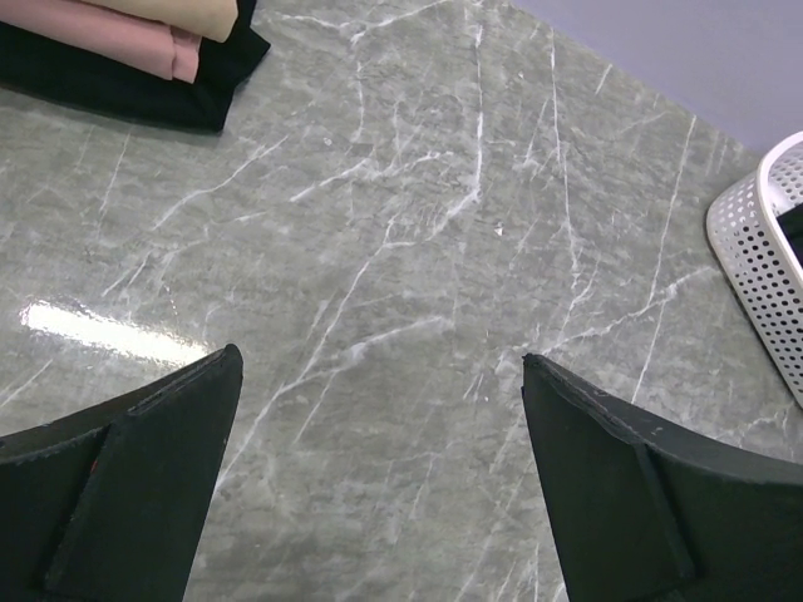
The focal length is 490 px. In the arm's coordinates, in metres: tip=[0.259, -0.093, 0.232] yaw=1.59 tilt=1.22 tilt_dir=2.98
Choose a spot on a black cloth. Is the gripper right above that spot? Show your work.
Black cloth: at (57, 72)
Going straight down, the gripper lands at: (255, 412)
Error right in the picture ≈ -0.148 m
Error up in the picture ≈ 0.202 m
Picture right, in the arm's axes = (cos(yaw), sin(yaw)) = (cos(1.59), sin(1.59)) = (-0.019, 1.000)
Picture up, in the arm's axes = (-sin(yaw), cos(yaw)) = (-1.000, -0.019)
Move = error right × picture right + error up × picture up = -0.148 × (-0.019, 1.000) + 0.202 × (-1.000, -0.019) = (-0.199, -0.152) m
Target = tip + move = (0.259, -0.093) + (-0.199, -0.152) = (0.060, -0.245) m
Distance to move = √((-0.199)² + (-0.152)²) = 0.250 m
Lined up (within 0.02 m)? 0.250 ≥ 0.02, so no
